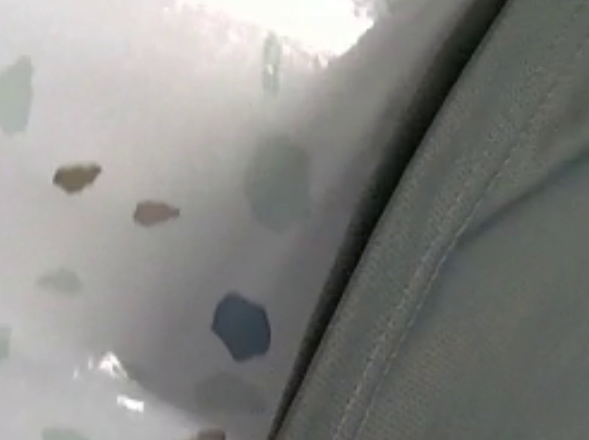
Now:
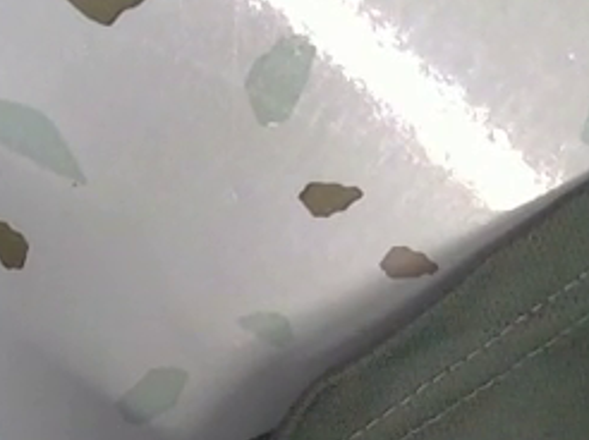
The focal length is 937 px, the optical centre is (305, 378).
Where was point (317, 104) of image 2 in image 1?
[45, 110]
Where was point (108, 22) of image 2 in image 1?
out of view
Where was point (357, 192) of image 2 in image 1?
[97, 168]
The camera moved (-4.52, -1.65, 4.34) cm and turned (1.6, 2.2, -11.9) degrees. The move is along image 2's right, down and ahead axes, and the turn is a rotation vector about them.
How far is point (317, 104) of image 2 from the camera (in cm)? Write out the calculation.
Match in image 1: (45, 110)
Lens distortion: small
Without the rotation = (45, 110) rotated by (-1.6, -2.2, 11.9) degrees = (67, 84)
Shift in x = 67 - 317 = -250 px
Pixels from centre = 67 - 305 = -238 px
Depth = (focal length × move right - pixels from centre × move ahead) / shift = (937 × (-4.52) - (-238) × 4.34) / (-250) = (-4235.24 - (-1032.92)) / (-250) = -3202.32 / (-250) = 12.8 cm
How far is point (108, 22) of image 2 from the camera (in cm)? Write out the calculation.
Match in image 1: out of view, so can't triangulate
Estimated depth ≈ 11.7 cm
